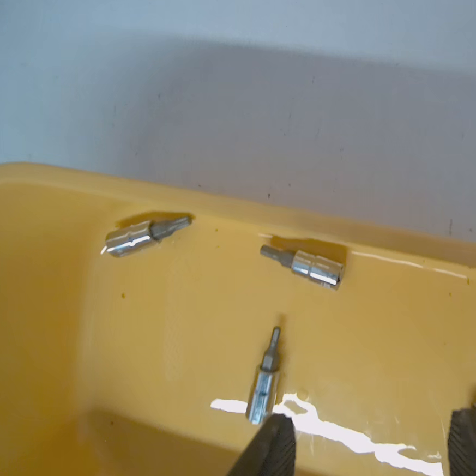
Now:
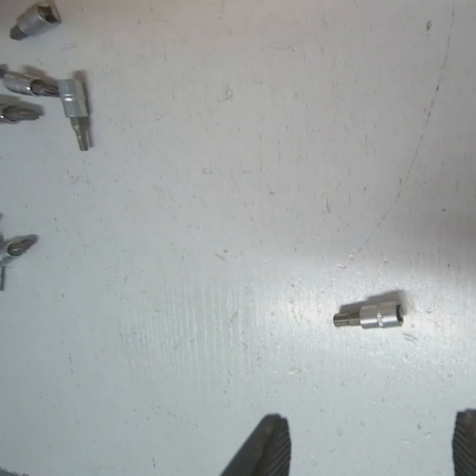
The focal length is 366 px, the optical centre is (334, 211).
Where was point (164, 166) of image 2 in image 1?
out of view
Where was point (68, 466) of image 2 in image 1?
out of view
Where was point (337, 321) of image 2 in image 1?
out of view
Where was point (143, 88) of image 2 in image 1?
out of view
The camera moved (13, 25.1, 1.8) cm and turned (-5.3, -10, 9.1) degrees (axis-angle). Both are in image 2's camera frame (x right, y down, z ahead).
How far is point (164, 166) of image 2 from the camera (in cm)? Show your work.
In image 1: out of view, so can't triangulate
Depth by eye ≈ 18.6 cm
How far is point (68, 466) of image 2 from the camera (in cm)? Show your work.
In image 1: out of view, so can't triangulate
Depth by eye ≈ 24.2 cm
